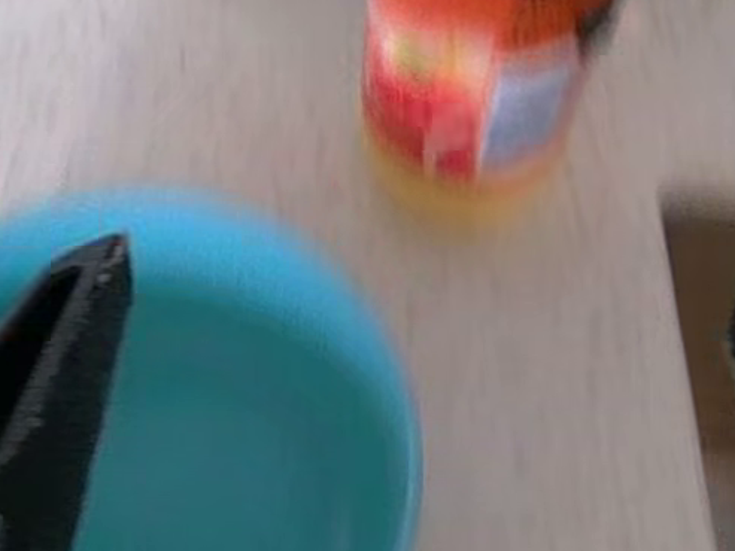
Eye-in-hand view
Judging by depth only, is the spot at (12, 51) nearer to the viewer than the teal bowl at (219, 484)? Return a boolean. False
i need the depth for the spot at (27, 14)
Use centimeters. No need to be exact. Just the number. 30
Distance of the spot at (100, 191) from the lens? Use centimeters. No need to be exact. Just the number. 26
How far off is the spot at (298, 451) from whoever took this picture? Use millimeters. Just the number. 216
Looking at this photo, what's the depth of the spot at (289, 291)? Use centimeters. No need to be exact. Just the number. 21
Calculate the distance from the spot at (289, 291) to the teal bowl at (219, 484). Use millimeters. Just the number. 49
